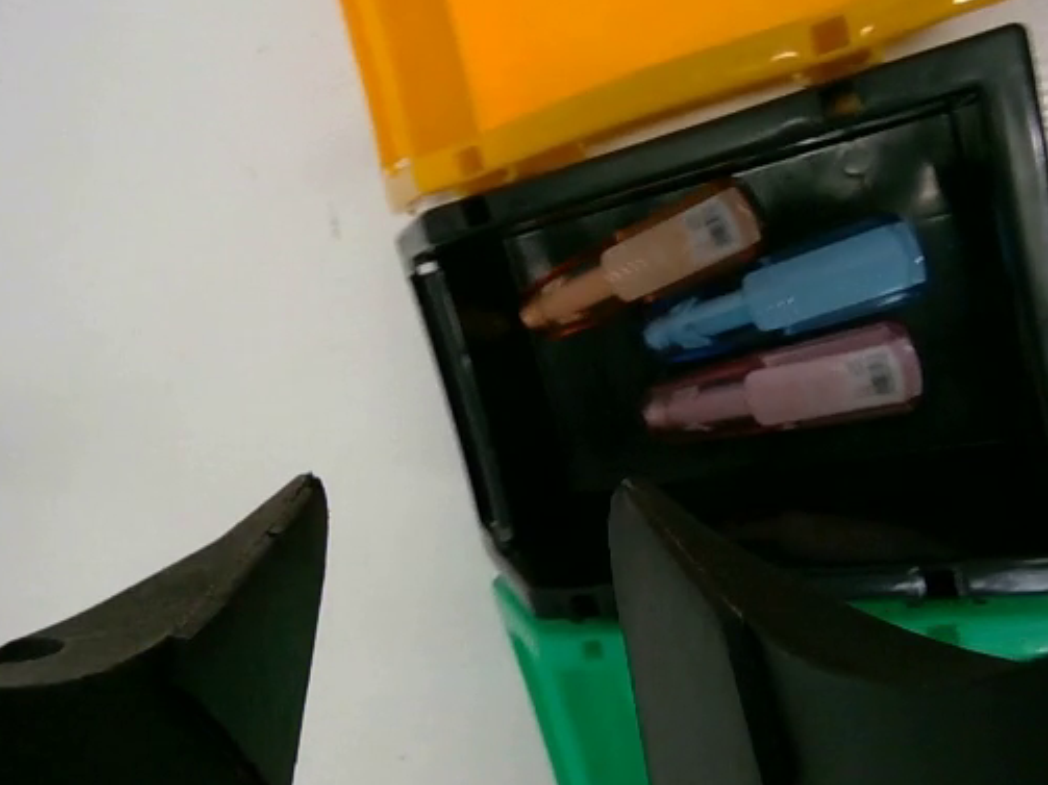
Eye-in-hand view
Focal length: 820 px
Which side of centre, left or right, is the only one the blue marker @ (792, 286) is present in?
Right
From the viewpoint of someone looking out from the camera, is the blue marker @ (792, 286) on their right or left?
Right
